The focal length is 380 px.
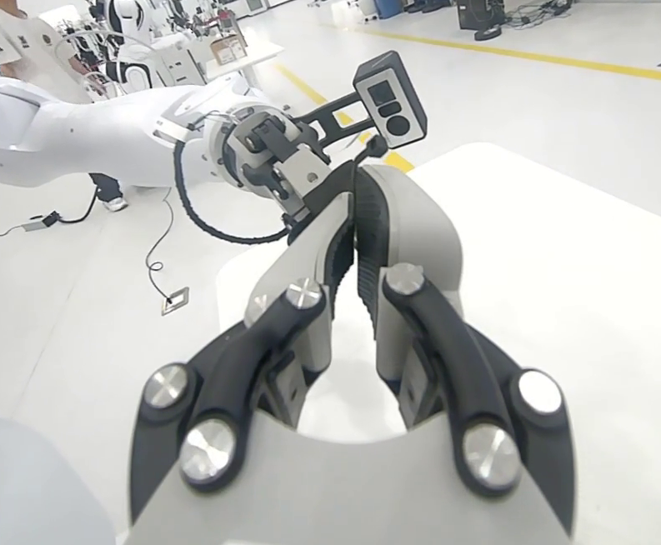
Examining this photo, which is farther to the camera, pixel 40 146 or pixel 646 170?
pixel 646 170

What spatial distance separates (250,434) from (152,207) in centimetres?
281.7

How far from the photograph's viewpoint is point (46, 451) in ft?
1.099

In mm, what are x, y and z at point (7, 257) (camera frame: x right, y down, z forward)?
(-2201, -151, 2725)

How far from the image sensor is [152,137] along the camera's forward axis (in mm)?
340

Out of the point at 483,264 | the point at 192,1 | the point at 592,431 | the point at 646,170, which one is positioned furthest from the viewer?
the point at 192,1

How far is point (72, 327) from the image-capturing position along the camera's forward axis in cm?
194.4

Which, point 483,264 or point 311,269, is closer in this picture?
point 311,269

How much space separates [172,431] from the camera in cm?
7.3

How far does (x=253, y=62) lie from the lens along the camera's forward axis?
7.604 feet

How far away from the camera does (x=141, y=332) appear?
1.764m

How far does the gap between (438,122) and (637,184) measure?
113.1 cm

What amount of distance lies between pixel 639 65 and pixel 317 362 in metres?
2.759

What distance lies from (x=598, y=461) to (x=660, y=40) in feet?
9.470

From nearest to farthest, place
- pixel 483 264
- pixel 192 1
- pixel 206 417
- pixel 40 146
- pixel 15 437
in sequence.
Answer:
pixel 206 417 → pixel 15 437 → pixel 40 146 → pixel 483 264 → pixel 192 1

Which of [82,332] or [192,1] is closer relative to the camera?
[82,332]

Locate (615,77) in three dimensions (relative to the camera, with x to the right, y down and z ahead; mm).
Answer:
(1638, -1111, 1834)

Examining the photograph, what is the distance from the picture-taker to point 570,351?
1.311ft

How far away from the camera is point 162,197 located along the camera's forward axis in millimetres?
2642

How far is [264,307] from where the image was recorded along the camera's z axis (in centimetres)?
8.9

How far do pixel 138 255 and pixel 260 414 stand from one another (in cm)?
238.6

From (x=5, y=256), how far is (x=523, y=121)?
3489mm

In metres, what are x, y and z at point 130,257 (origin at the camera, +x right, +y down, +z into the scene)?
(-1.135, -0.119, 2.222)
